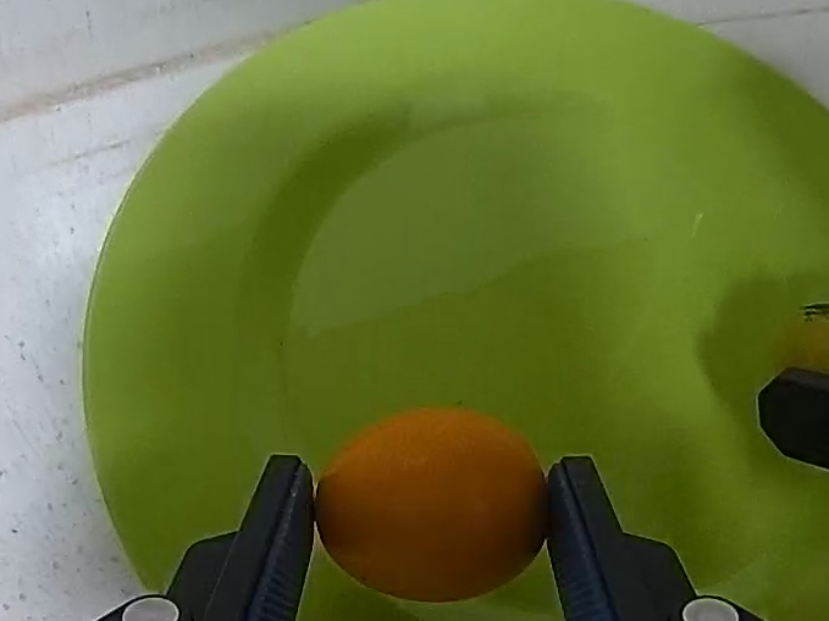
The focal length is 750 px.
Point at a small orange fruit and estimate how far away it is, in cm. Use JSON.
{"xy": [434, 500], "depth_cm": 10.7}
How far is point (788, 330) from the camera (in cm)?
15.6
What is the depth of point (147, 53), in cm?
21.5
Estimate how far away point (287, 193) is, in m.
0.184
